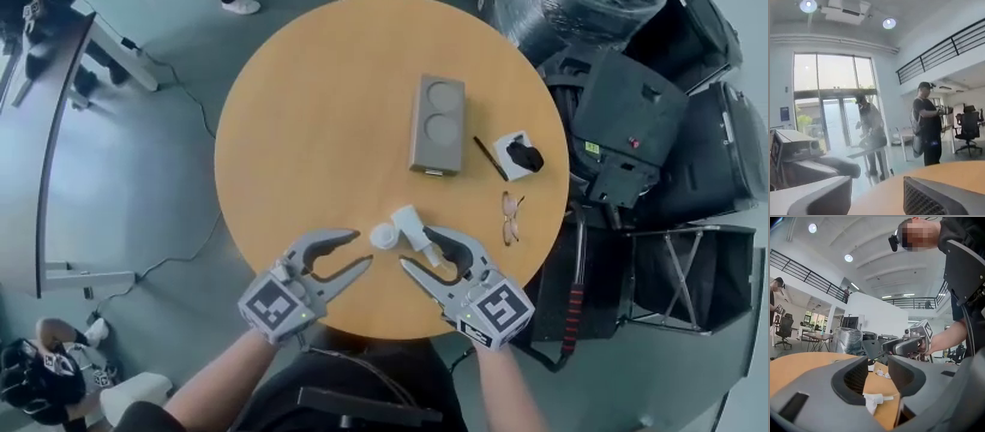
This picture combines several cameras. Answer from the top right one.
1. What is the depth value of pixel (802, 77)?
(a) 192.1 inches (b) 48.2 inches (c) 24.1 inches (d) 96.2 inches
(a)
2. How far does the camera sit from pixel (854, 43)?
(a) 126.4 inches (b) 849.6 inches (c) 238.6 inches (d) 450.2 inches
(c)
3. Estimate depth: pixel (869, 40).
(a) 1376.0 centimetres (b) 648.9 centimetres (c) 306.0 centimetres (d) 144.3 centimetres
(b)
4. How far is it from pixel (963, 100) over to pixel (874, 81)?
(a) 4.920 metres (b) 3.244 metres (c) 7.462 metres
(c)
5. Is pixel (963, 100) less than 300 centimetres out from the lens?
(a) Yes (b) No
(b)
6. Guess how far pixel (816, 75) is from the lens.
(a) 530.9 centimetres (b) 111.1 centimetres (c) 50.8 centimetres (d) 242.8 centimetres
(a)
